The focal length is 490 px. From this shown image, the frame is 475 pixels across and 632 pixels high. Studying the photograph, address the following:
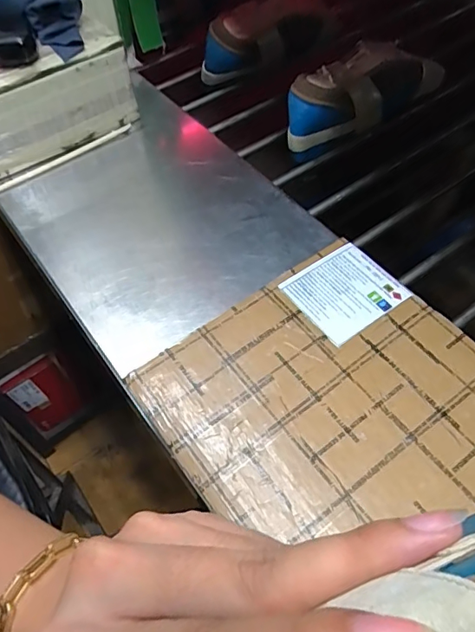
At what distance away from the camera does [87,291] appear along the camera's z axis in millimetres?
428

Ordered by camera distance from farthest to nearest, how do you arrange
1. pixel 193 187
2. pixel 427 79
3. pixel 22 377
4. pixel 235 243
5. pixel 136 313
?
1. pixel 22 377
2. pixel 427 79
3. pixel 193 187
4. pixel 235 243
5. pixel 136 313

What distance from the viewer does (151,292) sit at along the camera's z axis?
42.8 centimetres

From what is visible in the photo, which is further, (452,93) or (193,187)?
(452,93)

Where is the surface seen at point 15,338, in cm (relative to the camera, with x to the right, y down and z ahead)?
(-37.8, 3.9, 82.6)

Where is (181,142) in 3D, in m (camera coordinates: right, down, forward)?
(-0.064, -0.199, 0.556)

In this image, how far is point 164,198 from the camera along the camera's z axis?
50.6 centimetres

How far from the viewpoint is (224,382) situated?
36.7 cm

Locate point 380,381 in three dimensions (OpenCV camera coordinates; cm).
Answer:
(10.7, 4.9, 36.1)

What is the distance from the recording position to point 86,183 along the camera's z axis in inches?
22.01

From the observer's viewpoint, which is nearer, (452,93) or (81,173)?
(81,173)

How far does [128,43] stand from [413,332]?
52.3 cm

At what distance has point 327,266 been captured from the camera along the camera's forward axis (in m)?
0.426

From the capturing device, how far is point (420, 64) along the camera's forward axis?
0.598 meters

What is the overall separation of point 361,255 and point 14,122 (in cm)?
36.2

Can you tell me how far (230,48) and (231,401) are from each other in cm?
49.9

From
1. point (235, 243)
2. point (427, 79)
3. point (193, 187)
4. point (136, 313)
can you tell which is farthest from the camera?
point (427, 79)

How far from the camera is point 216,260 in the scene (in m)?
0.449

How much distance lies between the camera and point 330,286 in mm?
413

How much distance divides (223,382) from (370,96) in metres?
0.414

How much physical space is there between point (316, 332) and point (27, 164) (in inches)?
14.38

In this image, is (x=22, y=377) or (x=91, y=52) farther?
(x=22, y=377)

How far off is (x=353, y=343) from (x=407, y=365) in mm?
44
